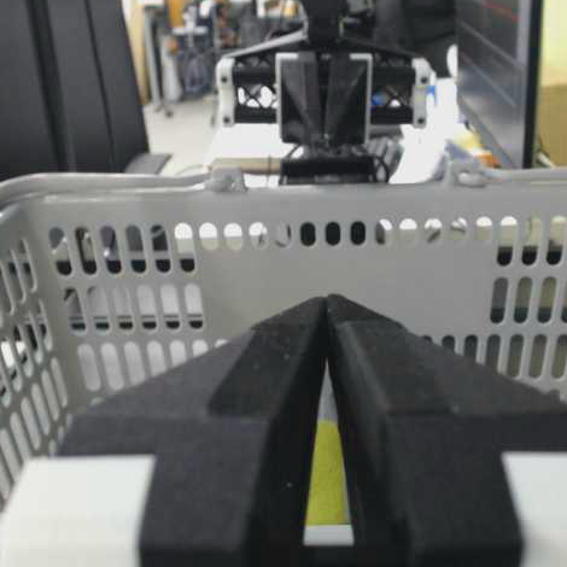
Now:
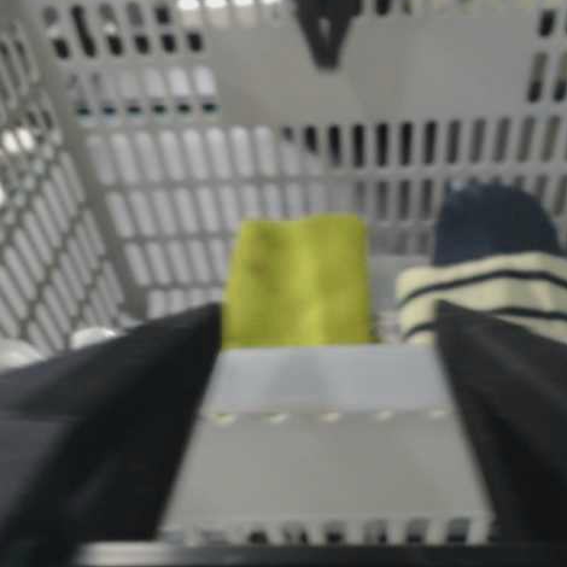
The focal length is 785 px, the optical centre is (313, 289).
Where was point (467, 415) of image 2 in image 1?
on the gripper
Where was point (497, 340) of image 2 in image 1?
on the gripper
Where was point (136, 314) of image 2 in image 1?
hidden
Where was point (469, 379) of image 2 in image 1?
on the gripper
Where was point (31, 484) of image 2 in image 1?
on the gripper
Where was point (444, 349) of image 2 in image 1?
on the gripper
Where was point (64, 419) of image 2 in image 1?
on the gripper
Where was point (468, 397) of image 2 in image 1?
on the gripper
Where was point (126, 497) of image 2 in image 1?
on the gripper
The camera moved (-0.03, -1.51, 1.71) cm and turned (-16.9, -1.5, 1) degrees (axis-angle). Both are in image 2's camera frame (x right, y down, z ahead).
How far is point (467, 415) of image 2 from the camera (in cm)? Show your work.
Same point in image 1: it moves with the camera, so can't triangulate
Depth by eye ~ 13.5 cm
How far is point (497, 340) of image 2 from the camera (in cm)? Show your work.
Same point in image 1: it moves with the camera, so can't triangulate
Depth by eye ~ 11.9 cm
